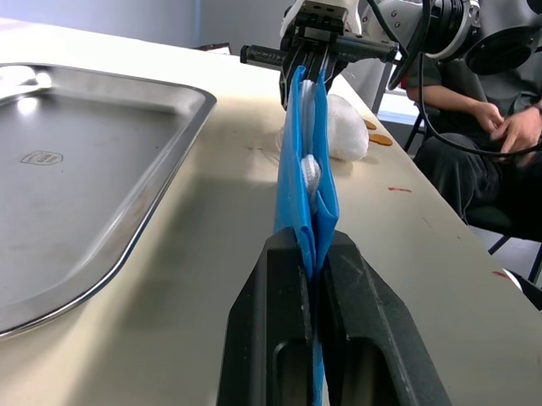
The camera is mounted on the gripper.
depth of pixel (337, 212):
7.9 cm
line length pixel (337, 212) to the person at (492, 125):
111.3 cm
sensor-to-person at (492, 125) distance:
96.5 cm
